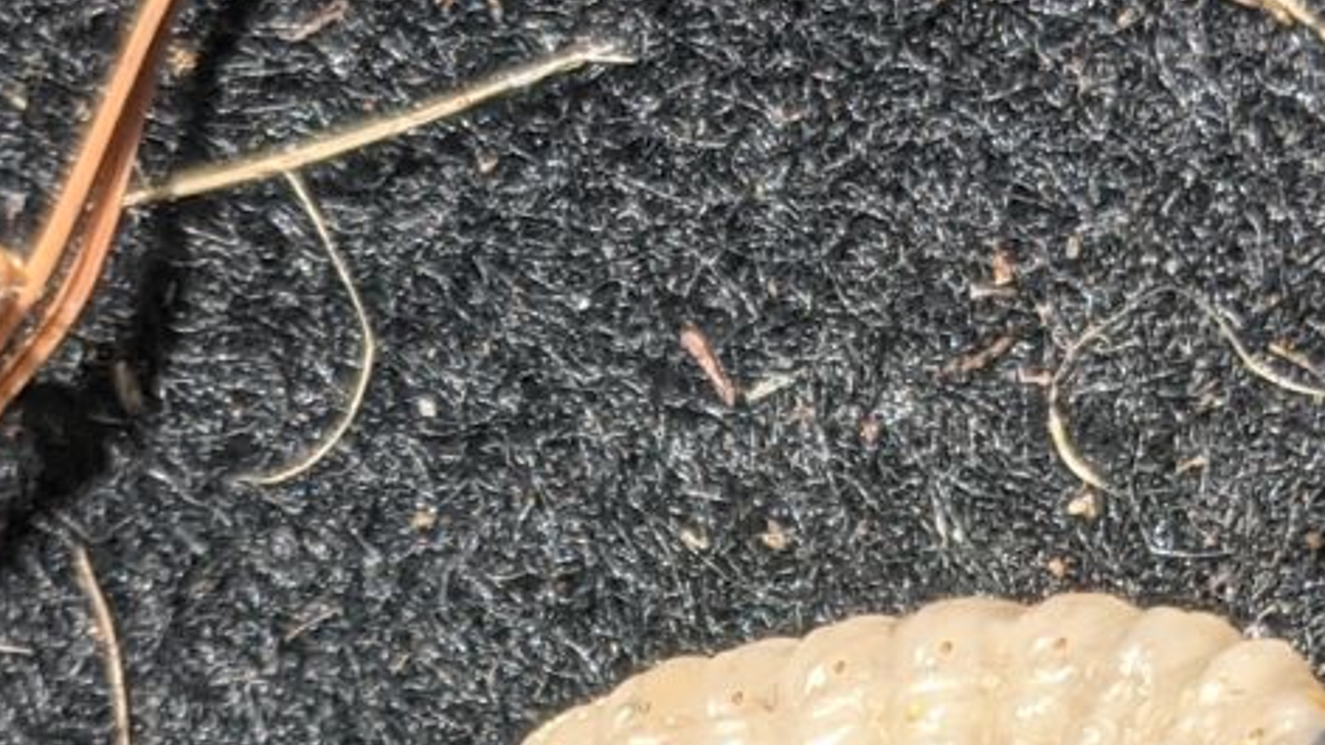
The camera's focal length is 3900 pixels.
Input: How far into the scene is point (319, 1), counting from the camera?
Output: 0.08 m
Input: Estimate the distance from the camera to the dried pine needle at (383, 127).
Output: 0.08 m
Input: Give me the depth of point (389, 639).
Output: 0.08 m
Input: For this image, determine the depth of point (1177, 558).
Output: 0.08 m
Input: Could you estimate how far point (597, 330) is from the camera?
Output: 0.08 m
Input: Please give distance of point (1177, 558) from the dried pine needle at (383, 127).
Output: 0.02 m
